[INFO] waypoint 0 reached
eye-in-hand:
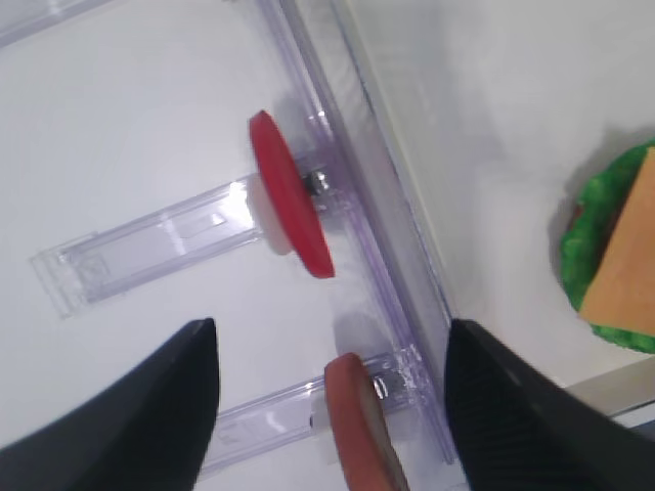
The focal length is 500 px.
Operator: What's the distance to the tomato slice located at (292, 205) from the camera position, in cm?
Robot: 19.1cm
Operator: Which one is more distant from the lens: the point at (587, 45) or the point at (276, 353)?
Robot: The point at (276, 353)
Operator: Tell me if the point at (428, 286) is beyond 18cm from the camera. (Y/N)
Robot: Y
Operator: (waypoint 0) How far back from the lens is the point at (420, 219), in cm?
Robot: 27.6cm
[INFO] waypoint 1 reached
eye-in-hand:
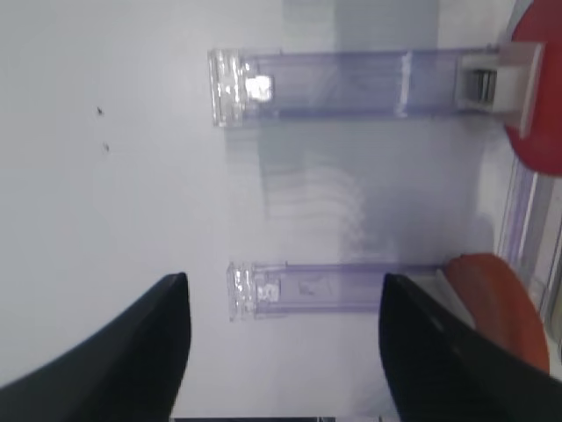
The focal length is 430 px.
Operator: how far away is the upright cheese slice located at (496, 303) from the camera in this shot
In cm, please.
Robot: 19.0cm
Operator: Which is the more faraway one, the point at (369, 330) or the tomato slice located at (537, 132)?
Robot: The point at (369, 330)
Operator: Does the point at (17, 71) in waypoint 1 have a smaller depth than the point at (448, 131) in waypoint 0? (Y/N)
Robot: Y
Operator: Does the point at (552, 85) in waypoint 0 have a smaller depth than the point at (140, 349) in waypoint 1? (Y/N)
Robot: N
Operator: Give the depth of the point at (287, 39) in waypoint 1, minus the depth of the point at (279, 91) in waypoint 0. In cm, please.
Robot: -4.3cm
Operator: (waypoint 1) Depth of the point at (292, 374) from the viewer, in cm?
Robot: 29.5cm
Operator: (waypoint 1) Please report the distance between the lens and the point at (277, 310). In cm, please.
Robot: 27.7cm
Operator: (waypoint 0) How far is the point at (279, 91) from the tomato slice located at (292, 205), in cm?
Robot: 9.6cm
